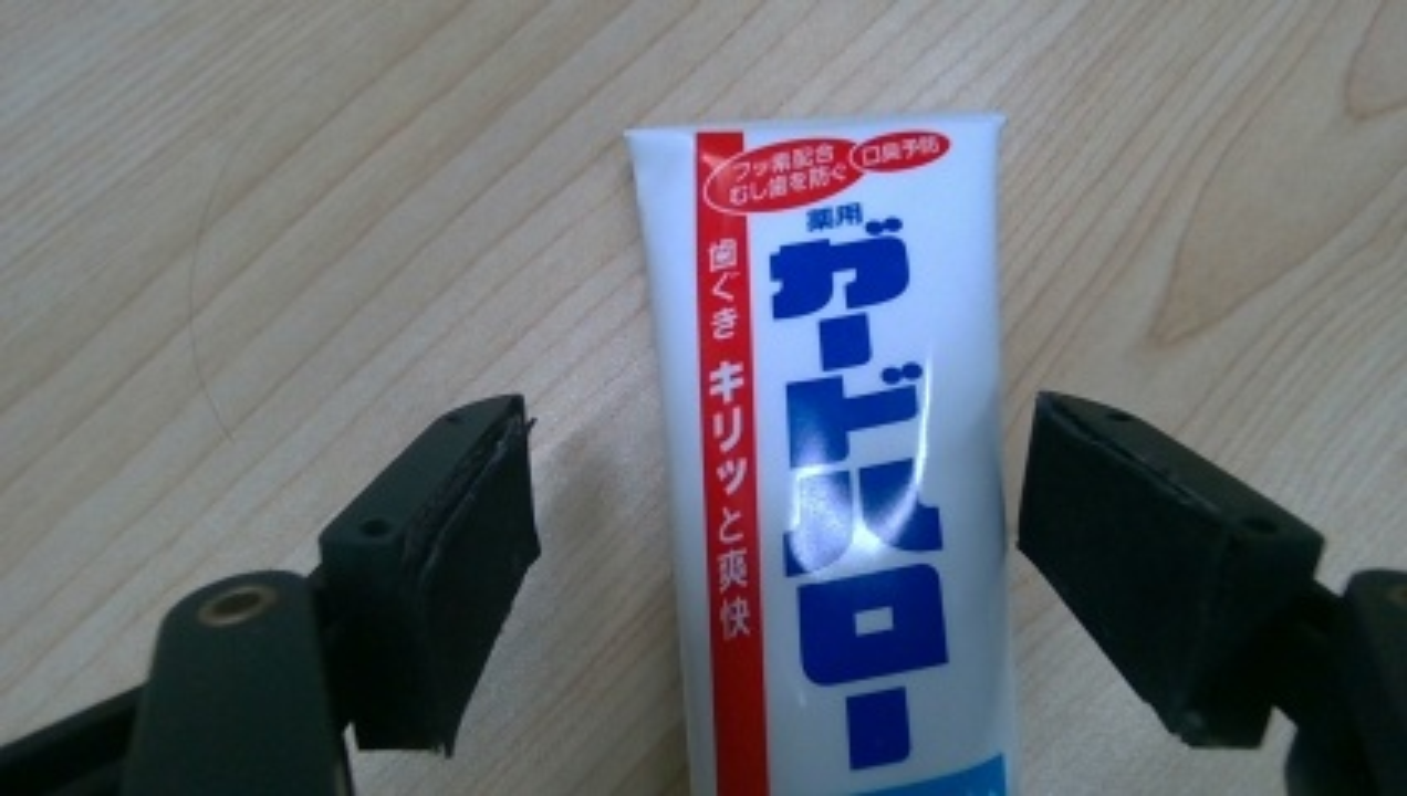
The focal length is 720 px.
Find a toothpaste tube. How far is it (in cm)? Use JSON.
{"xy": [817, 220], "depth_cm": 10.6}
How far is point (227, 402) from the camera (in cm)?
12.3
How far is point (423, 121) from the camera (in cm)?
13.0
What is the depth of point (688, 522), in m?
0.10
